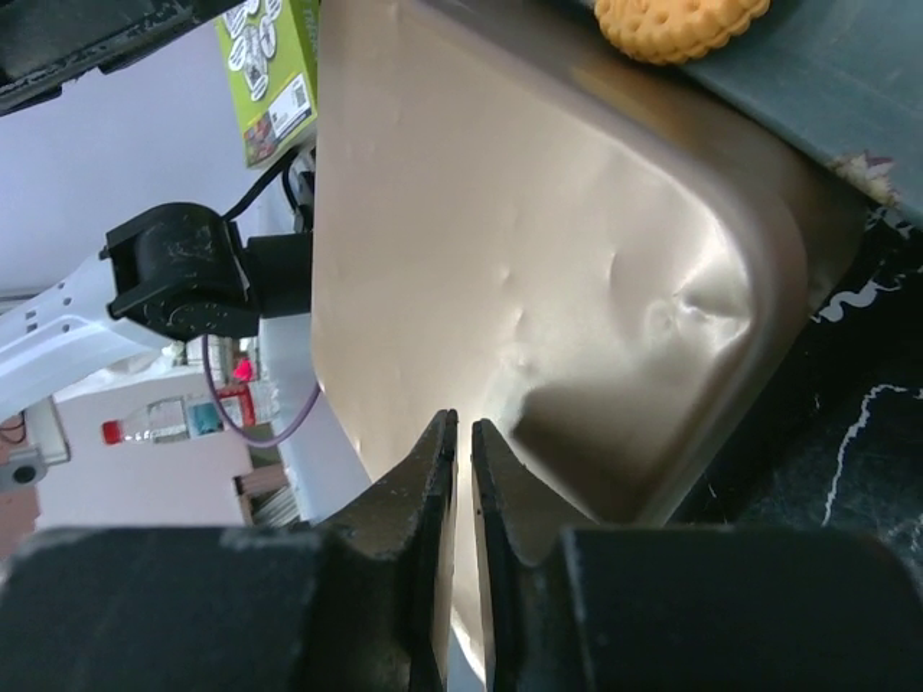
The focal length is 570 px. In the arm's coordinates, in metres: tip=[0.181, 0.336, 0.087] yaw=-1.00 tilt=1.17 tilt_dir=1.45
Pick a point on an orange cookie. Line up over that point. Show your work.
Orange cookie: at (658, 32)
Spot straight below the gripper: (488, 419)
Offset right in the image ≈ 0.026 m
Offset up in the image ≈ 0.093 m
Image right, in the arm's axes = (cos(yaw), sin(yaw)) = (cos(-1.00), sin(-1.00)) = (0.540, -0.841)
Image up, in the arm's axes = (-sin(yaw), cos(yaw)) = (0.841, 0.540)
Move = offset right * image right + offset up * image up = 0.026 * (0.540, -0.841) + 0.093 * (0.841, 0.540) = (0.092, 0.028) m
New position = tip + move = (0.181, 0.336) + (0.092, 0.028) = (0.273, 0.364) m
Length of the move = sqrt(0.092^2 + 0.028^2) = 0.096 m
Lined up already (within 0.02 m)? 0.096 >= 0.02, so no
